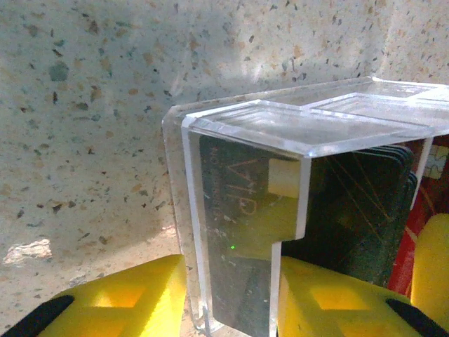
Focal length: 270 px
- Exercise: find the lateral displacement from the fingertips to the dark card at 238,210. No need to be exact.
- Right 3 millimeters
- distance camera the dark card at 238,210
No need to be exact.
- About 89 millimeters
